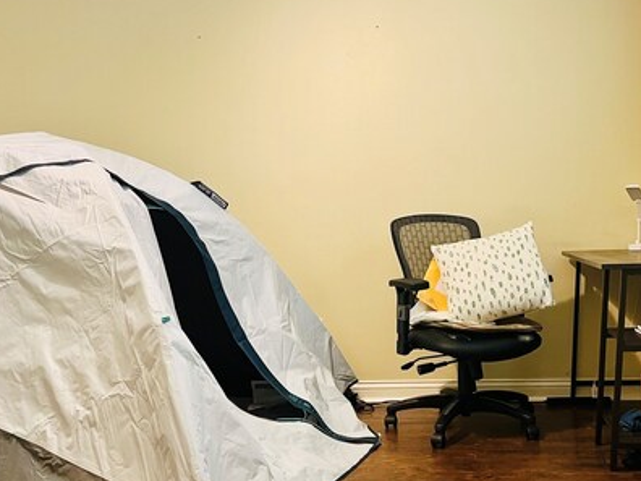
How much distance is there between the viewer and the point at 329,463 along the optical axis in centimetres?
242

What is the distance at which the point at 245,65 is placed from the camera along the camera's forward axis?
3447 millimetres

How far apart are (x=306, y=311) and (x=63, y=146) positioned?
1.36 metres

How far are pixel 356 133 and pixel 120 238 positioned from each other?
166 centimetres

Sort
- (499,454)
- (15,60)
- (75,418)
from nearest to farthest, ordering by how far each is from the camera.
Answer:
(75,418), (499,454), (15,60)

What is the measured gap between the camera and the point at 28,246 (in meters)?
2.00

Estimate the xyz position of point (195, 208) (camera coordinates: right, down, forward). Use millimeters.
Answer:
(-489, -133, 2641)

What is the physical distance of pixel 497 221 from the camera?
3201mm

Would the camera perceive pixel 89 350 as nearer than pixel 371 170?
Yes

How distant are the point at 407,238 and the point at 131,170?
1248mm

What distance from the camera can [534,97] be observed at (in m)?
3.14

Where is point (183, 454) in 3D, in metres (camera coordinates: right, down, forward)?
(-0.34, 0.53, 1.73)

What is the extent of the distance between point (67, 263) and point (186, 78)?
5.90 ft

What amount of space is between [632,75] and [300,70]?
1.70 metres

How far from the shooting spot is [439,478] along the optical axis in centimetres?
232

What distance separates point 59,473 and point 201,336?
1091 mm

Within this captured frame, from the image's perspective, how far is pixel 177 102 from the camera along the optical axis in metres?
3.53

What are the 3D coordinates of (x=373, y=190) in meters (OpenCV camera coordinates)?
(0.28, -0.26, 3.33)

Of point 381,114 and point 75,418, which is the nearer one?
point 75,418

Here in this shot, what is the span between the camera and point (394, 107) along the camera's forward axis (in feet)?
10.8

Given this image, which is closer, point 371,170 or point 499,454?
point 499,454

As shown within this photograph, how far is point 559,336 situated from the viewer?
3171 millimetres

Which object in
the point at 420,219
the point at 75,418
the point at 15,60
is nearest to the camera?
the point at 75,418
